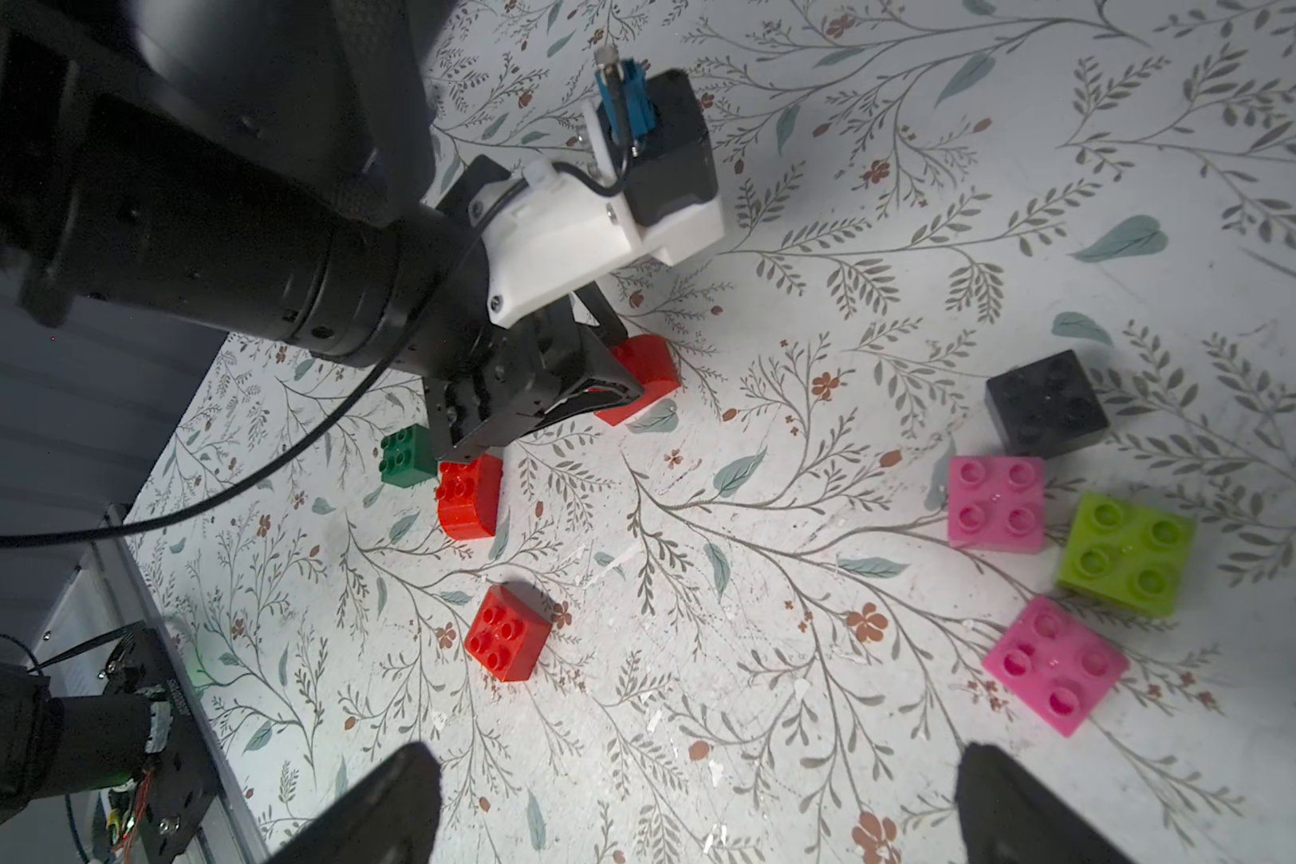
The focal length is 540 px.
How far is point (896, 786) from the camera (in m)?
0.21
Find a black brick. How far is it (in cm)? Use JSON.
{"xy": [1047, 401], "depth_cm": 20.4}
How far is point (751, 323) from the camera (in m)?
0.29
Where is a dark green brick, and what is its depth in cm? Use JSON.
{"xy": [407, 455], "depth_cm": 35.8}
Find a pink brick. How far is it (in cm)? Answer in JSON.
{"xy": [997, 501], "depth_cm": 20.1}
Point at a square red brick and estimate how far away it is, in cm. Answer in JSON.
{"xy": [506, 631], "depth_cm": 28.3}
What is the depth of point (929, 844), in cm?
19.9
